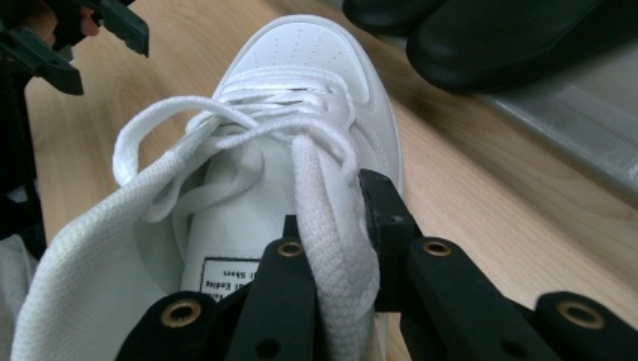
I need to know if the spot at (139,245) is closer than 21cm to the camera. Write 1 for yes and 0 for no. 1
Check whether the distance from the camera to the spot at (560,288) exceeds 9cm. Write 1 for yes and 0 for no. 1
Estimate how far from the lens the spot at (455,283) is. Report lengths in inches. About 2.4in from the camera.
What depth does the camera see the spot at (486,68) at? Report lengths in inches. It's 8.1in away.
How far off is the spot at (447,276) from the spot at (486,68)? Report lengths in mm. Estimated: 186mm.
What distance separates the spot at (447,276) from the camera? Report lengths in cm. I'd say 6.3cm.
